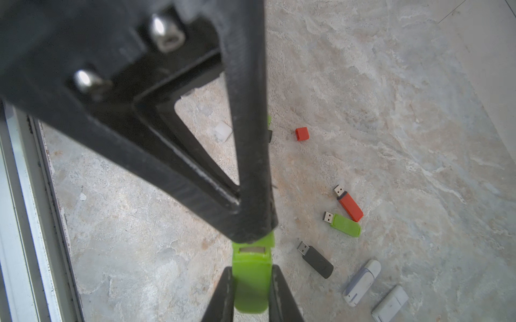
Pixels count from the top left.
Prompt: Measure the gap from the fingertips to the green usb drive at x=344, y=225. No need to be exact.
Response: Around 8 inches to the green usb drive at x=344, y=225.

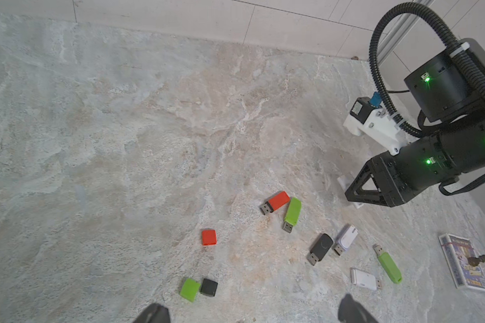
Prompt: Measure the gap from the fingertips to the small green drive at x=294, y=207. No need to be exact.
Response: Around 12 inches to the small green drive at x=294, y=207.

